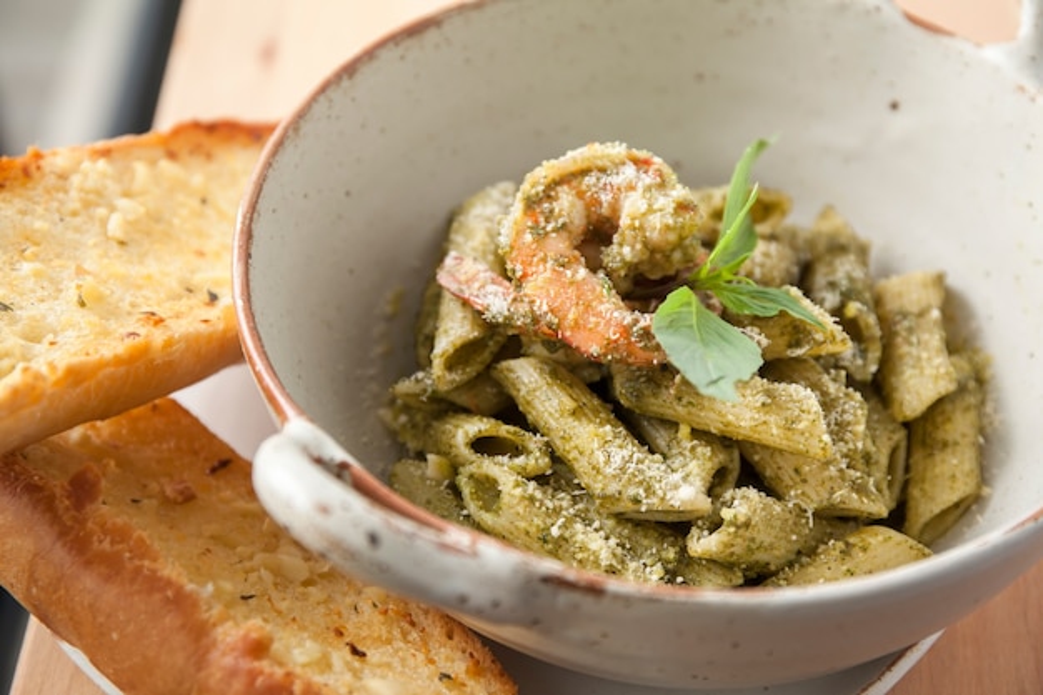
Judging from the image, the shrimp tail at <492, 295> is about 2.4cm long.
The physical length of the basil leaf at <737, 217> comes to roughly 2.4cm.
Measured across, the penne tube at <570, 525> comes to 1.2cm.
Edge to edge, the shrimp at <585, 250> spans 4.2cm.
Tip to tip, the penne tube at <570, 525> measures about 5.0cm.
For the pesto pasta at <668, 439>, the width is 10.1cm.
